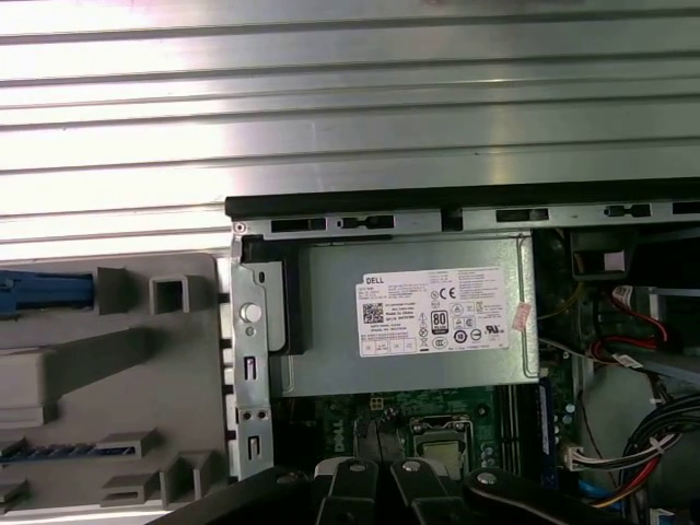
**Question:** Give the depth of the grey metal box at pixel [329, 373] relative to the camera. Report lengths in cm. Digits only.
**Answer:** 22.0

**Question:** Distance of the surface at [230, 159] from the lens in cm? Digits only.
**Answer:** 37.7

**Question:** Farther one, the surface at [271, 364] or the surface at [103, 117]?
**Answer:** surface at [103, 117]

